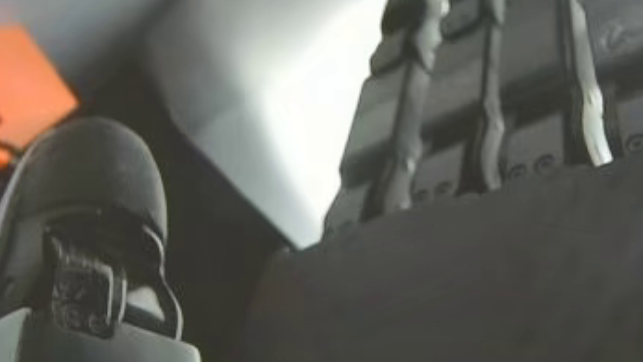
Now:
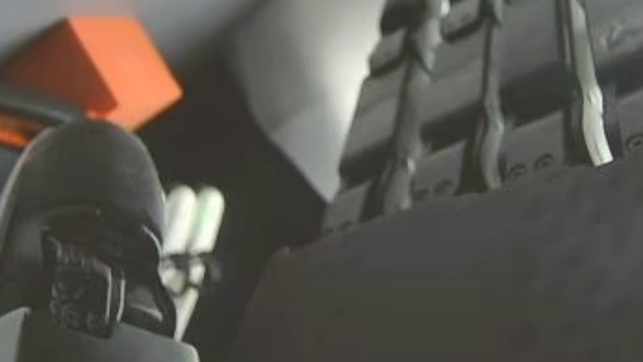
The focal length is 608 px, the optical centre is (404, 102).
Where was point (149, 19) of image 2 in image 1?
[37, 27]
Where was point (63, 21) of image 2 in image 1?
out of view
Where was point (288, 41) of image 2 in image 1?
[200, 42]
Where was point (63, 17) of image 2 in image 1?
out of view
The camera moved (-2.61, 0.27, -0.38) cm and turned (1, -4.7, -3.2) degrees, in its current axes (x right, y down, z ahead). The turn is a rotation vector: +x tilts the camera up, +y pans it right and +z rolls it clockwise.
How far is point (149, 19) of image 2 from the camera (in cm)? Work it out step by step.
Same point in image 1: (37, 27)
Lens distortion: small
Corrected for the turn = (37, 27) rotated by (-1, 4.7, 3.2) degrees = (107, 23)
Parallax in x = 107 - 149 = -42 px
Pixels from centre = 107 - 404 = -297 px
Depth = (focal length * move right - pixels from centre * move ahead) / parallax = (608 * (-2.61) - (-297) * (-0.38)) / (-42) = (-1586.88 - 112.86) / (-42) = -1699.74 / (-42) = 40.5 cm
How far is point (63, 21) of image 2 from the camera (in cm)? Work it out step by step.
Same point in image 1: out of view, so can't triangulate
Depth: about 33.5 cm
